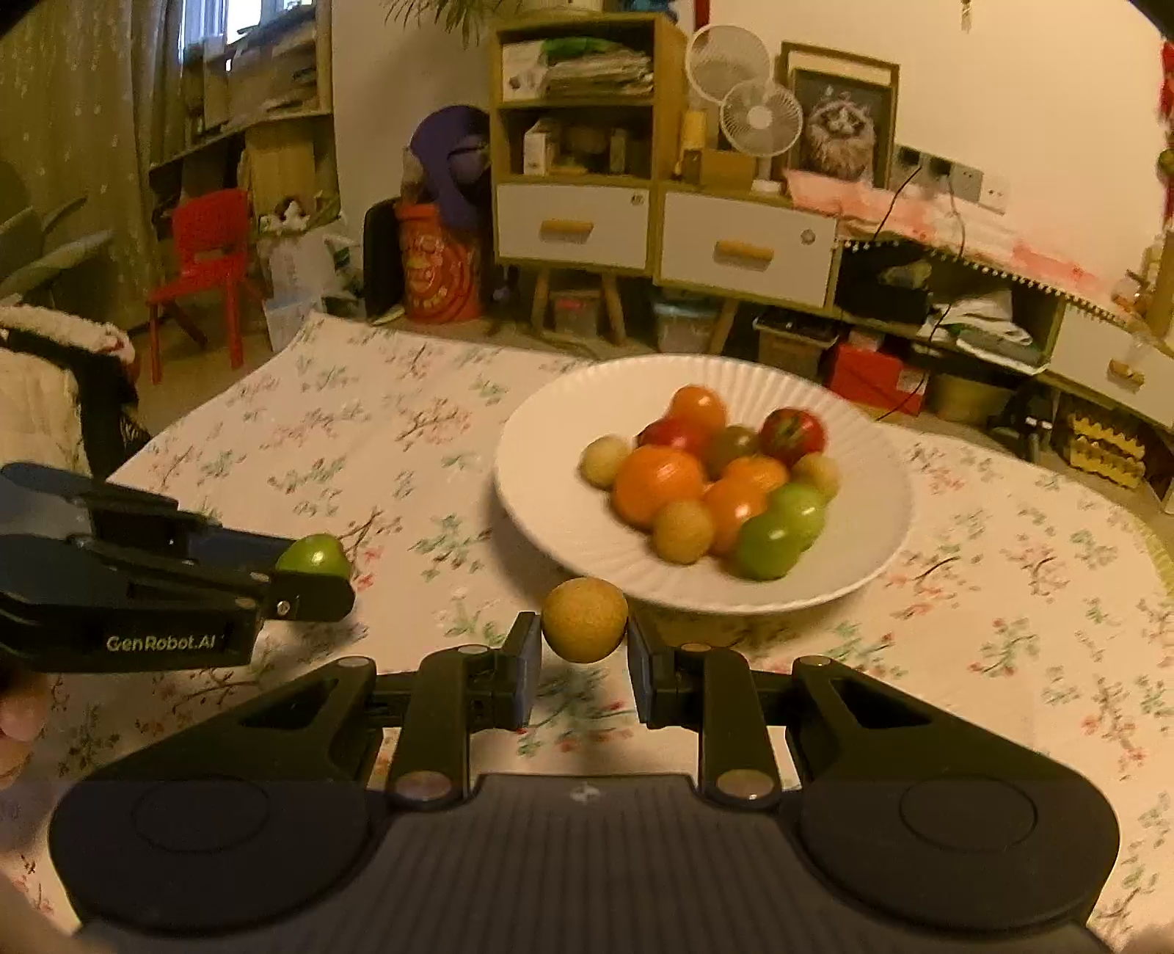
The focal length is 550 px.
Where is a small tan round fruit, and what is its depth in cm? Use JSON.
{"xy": [585, 618], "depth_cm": 13.7}
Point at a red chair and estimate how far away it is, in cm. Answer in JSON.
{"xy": [202, 276], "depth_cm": 120.1}
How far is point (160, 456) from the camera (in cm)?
33.6
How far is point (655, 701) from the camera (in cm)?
9.7
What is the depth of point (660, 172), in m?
1.006
